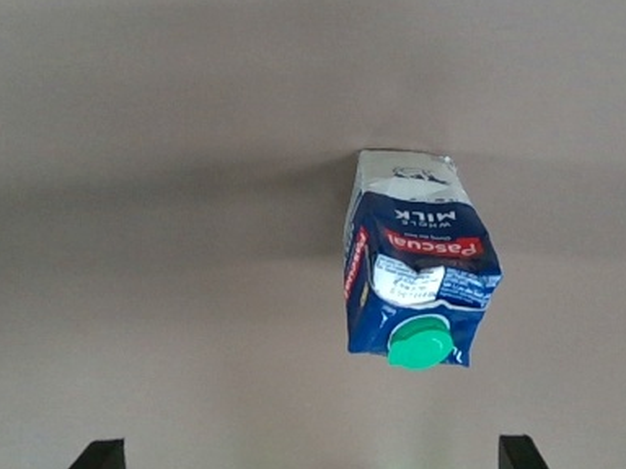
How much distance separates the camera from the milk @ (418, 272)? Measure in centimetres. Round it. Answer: 31 cm
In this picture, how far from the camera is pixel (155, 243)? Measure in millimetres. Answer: 547 mm
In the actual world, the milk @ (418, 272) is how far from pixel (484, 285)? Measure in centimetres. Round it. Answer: 3 cm
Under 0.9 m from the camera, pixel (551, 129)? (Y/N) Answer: Y
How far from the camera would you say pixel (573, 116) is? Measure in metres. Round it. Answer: 0.46 m
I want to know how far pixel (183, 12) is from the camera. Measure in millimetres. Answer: 458 mm
